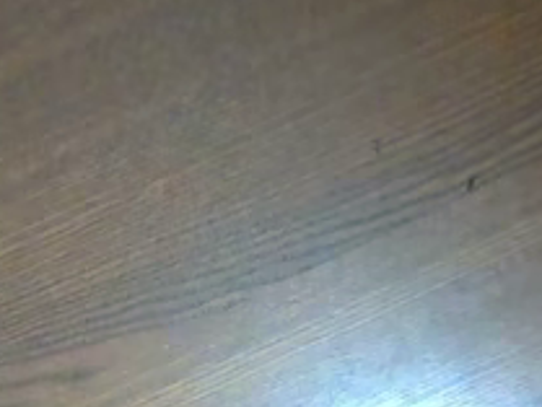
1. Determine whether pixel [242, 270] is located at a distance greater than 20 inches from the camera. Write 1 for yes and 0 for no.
0
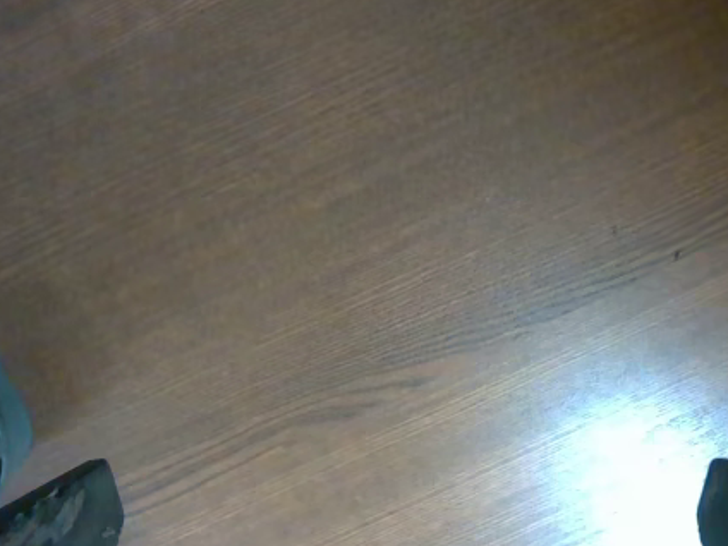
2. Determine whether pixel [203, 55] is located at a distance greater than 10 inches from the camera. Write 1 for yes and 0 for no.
1
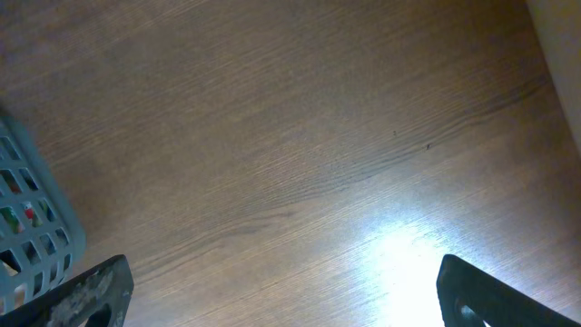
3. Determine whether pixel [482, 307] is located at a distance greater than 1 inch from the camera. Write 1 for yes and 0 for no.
1
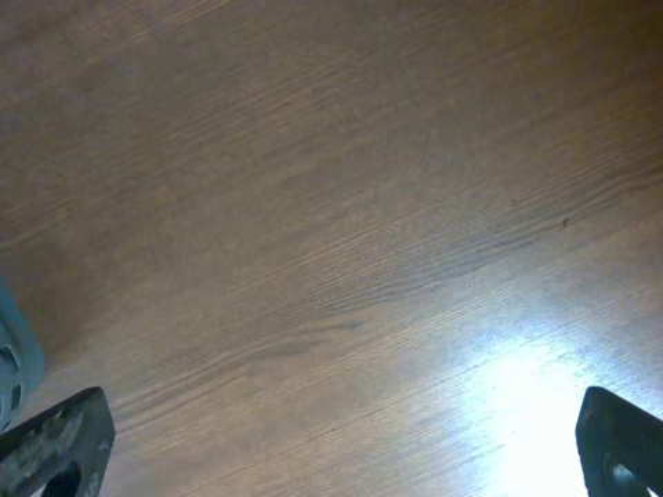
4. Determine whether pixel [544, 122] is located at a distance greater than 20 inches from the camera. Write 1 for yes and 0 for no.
0
